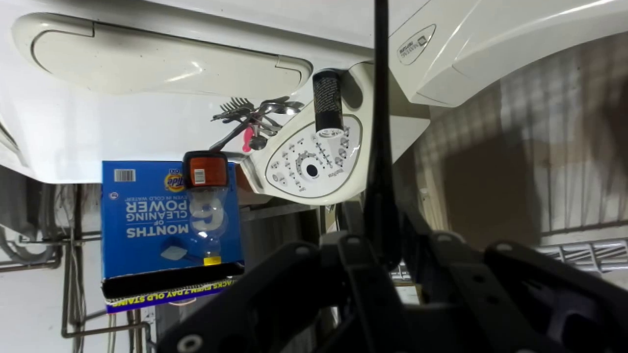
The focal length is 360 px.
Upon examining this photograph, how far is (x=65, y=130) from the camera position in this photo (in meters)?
0.588

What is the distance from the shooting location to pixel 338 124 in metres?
0.495

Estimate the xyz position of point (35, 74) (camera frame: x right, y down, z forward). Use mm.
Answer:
(-332, -124, 426)

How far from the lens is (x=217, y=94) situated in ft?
1.705

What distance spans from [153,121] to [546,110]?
68.3 centimetres

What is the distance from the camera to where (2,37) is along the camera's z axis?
1.179 ft

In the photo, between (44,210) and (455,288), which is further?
(44,210)

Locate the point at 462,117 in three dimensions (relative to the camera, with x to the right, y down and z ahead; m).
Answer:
(0.317, -0.134, 0.783)

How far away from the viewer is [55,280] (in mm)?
1627

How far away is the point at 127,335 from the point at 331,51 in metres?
1.701

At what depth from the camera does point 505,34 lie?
351 millimetres

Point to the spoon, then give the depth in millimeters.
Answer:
(382,113), 157 millimeters

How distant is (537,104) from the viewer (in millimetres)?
654

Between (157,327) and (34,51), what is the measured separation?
4.634 feet

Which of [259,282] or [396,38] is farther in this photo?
[396,38]

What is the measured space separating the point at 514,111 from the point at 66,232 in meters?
1.846

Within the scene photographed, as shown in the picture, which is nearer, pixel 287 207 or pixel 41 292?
pixel 287 207

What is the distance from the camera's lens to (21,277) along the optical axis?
5.205 feet
